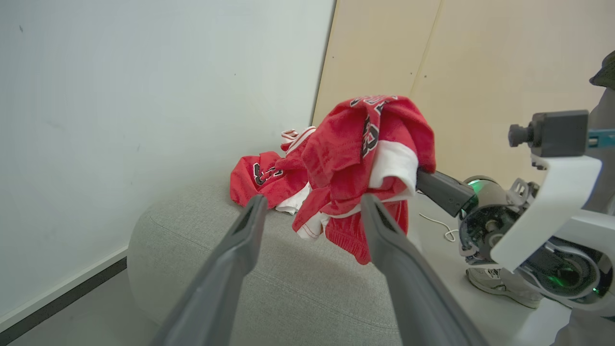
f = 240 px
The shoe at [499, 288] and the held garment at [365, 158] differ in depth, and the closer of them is the held garment.
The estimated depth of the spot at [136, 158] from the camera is 60.6 cm.
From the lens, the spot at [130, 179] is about 61.1 cm away.
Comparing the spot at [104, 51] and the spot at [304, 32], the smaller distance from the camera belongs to the spot at [104, 51].
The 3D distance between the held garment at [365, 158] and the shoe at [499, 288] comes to 100.0 cm.
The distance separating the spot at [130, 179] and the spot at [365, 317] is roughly 65.3 cm.
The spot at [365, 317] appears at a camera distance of 32.7 cm.
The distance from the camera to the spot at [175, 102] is 65.9 cm.
